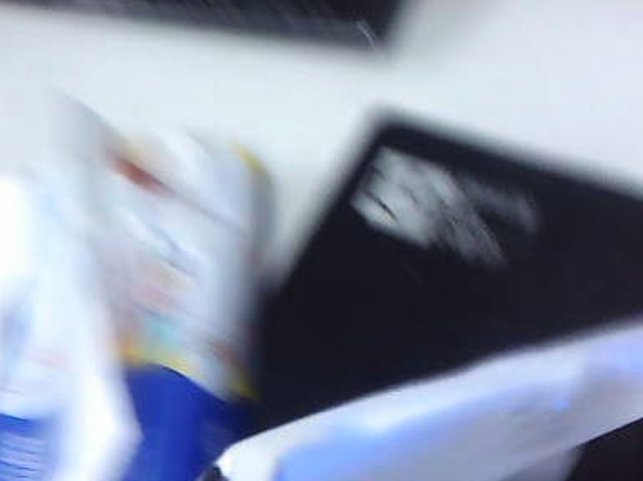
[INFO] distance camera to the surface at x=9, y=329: 353 millimeters
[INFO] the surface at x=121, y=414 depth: 276 millimeters
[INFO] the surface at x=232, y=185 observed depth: 334 millimeters
